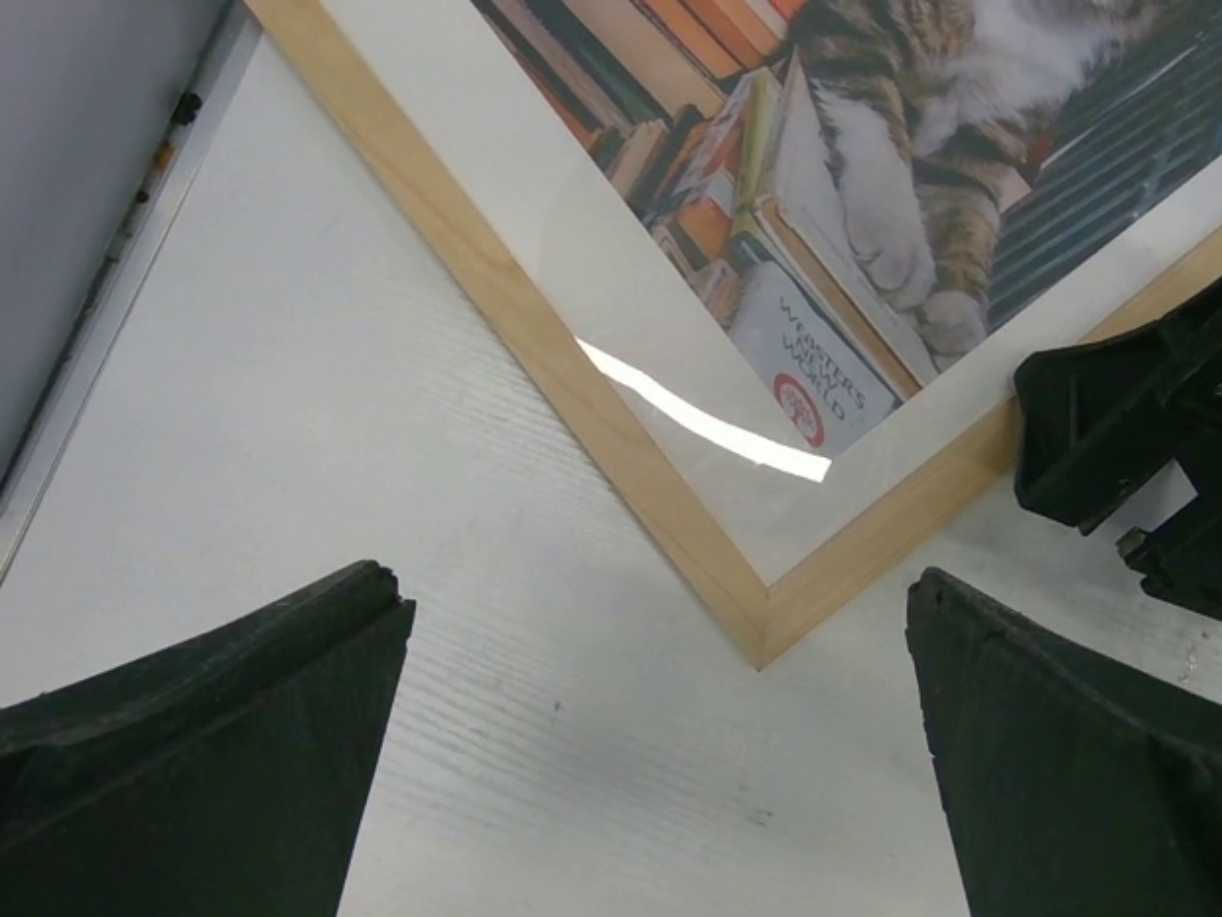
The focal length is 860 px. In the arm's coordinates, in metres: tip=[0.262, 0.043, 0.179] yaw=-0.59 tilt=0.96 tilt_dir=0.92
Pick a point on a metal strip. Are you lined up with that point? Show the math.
Metal strip: pixel (66, 397)
Where the gripper would land if lowered straight down: (627, 560)
Error right in the image ≈ -0.209 m
Error up in the image ≈ 0.059 m
Image right, in the arm's axes = (cos(yaw), sin(yaw)) = (cos(-0.59), sin(-0.59)) = (0.831, -0.556)
Image up, in the arm's axes = (-sin(yaw), cos(yaw)) = (0.556, 0.831)
Move = error right × image right + error up × image up = -0.209 × (0.831, -0.556) + 0.059 × (0.556, 0.831) = (-0.141, 0.165) m
Target = tip + move = (0.262, 0.043) + (-0.141, 0.165) = (0.121, 0.208) m
Length of the move = √((-0.141)² + 0.165²) = 0.217 m
Lined up (within 0.02 m)? 0.217 ≥ 0.02, so no
